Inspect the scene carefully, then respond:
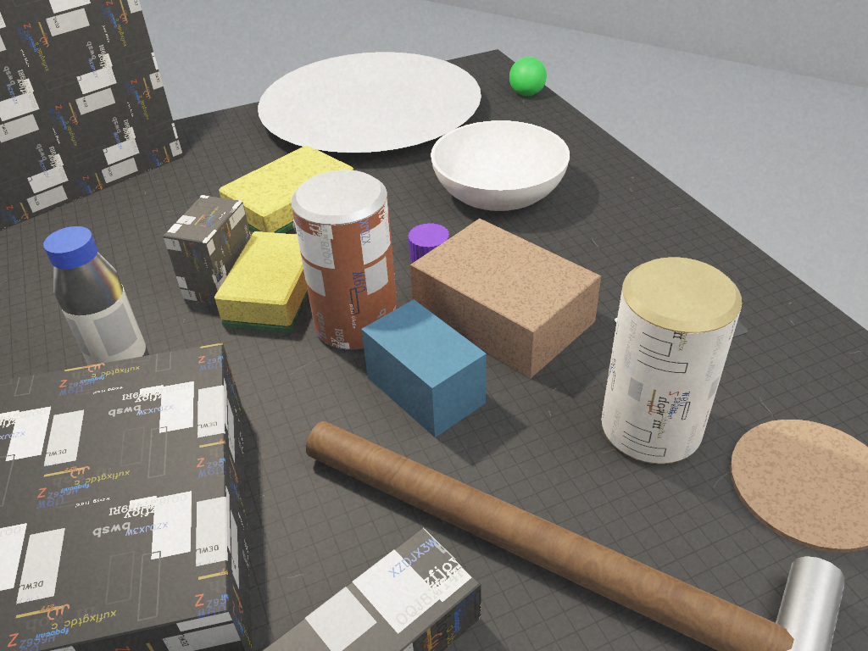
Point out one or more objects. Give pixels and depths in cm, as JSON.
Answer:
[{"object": "bottle", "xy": [92, 298], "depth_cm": 51.7}, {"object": "box", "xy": [506, 295], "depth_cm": 55.9}]

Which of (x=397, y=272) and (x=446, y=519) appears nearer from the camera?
(x=446, y=519)

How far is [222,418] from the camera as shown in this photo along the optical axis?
1.508 ft

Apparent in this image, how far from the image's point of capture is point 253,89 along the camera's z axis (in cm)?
311.3

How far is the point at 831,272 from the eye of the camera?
211.1 centimetres

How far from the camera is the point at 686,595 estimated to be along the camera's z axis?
15.92 inches

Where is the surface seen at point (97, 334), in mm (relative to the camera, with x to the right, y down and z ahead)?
(-232, 6, 535)

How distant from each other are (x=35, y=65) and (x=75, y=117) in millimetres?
58

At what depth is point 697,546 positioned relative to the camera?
1.490ft

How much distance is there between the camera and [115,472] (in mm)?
432

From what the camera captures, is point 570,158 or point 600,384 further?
point 570,158

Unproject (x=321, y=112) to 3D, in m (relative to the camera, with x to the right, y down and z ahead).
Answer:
(-0.128, -0.242, 0.880)

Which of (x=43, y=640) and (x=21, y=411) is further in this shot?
(x=21, y=411)

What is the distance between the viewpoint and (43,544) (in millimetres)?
399

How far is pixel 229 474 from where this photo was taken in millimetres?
442

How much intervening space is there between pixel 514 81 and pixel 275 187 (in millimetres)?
325

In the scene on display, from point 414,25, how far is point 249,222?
313.3 cm

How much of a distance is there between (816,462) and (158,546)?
0.40 m
